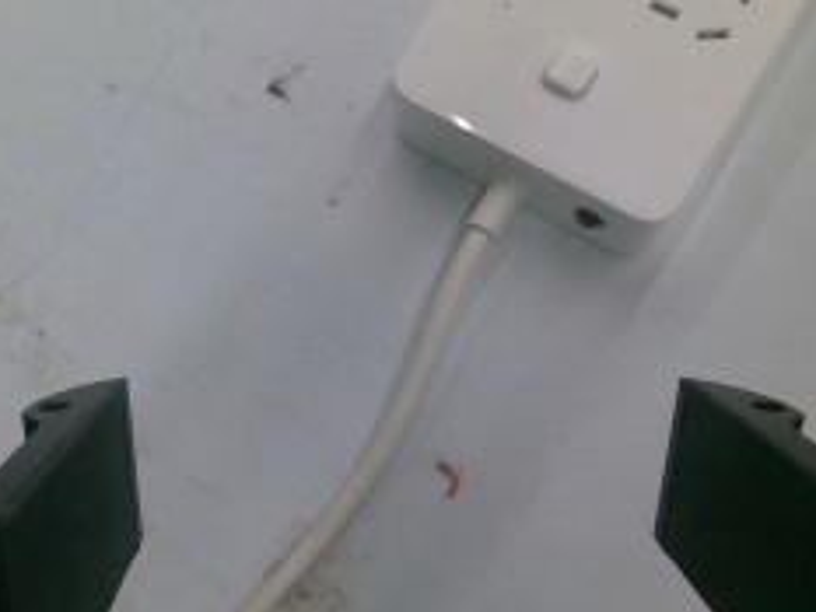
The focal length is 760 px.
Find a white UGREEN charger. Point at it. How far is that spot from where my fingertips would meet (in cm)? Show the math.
Where the fingertips would meet: pixel (397, 470), depth ≈ 11.4 cm
White UGREEN charger: pixel (583, 96), depth ≈ 20.2 cm
Ahead = object depth - fingertip depth = 20.2 - 11.4 = 8.8 cm
Right of the fingertips ≈ 5.7 cm
Down from the fingertips ≈ -9.4 cm
Straight-line distance = √(ahead² + right² + down²) = √(8.8² + 5.7² + (-9.4)²) = 14.1 cm
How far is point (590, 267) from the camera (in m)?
0.23
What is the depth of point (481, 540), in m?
0.22
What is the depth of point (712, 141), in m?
0.20
